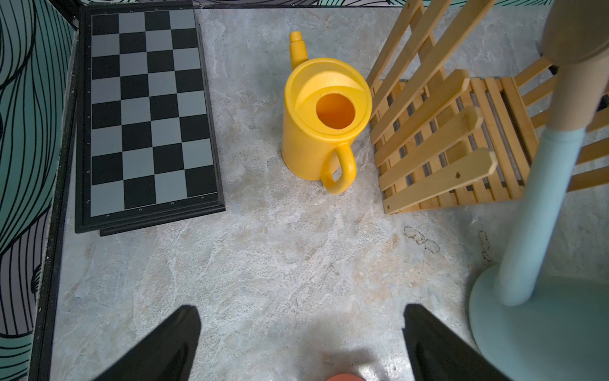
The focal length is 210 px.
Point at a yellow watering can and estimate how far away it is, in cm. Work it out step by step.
Location: (328, 98)
Edges: (284, 109), (369, 117)
Size in the image = √((369 − 284)² + (117 − 109)²) = 85 px
Real size ≈ 8.9 cm
Distance from the camera = focal length × real size / size in the image = 210 × 8.9 / 85 = 22.0 cm
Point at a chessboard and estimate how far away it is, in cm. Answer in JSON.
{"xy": [147, 151], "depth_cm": 27.2}
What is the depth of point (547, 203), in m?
0.21
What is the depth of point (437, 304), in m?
0.30
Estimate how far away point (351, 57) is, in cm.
39.0
